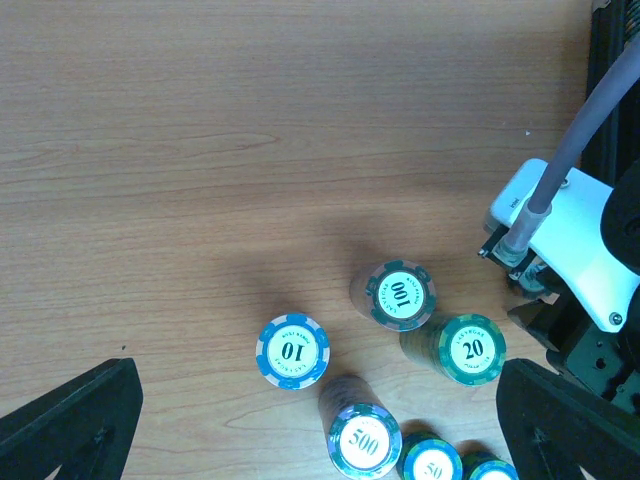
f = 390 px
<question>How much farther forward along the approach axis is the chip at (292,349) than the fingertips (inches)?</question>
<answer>3.7</answer>
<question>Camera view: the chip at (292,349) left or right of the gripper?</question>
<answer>left</answer>
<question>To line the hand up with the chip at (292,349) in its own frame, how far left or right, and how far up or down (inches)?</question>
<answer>0.6 to the left, 2.7 down</answer>
